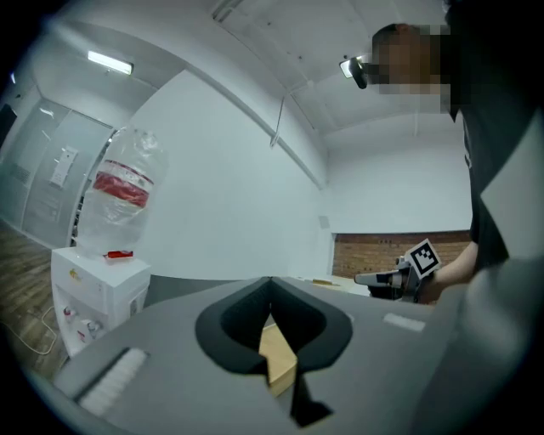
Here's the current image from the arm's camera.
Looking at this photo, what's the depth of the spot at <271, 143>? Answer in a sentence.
The depth of the spot at <271, 143> is 1.105 metres.
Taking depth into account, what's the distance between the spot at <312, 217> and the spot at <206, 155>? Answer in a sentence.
As the crow flies, the spot at <312, 217> to the spot at <206, 155> is 1.362 metres.
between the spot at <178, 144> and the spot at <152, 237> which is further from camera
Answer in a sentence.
Seen from the camera, of the spot at <178, 144> and the spot at <152, 237> the further one is the spot at <178, 144>.
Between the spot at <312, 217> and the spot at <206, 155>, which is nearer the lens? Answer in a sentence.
Comparing the spot at <206, 155> with the spot at <312, 217>, the nearer to the camera is the spot at <206, 155>.
